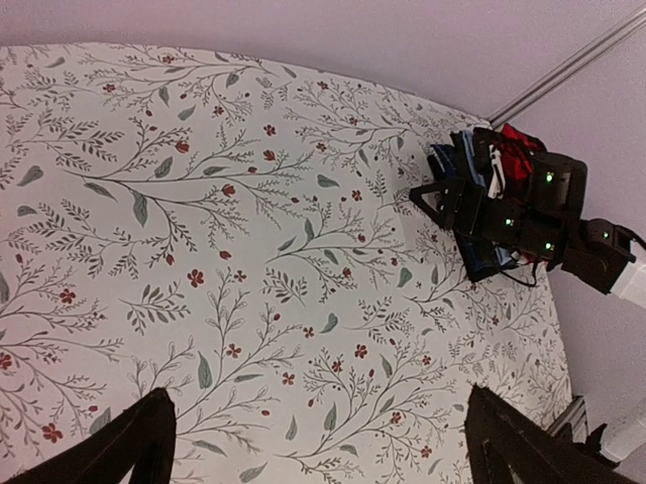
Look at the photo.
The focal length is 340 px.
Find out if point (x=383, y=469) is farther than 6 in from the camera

yes

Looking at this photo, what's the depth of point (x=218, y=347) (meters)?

roughly 0.305 m

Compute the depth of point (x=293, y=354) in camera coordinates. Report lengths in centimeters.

roughly 33.8 cm

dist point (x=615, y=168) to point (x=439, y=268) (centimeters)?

roughly 50.5 cm

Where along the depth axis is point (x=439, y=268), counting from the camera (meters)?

roughly 0.482 m

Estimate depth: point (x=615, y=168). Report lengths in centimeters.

roughly 54.3 cm

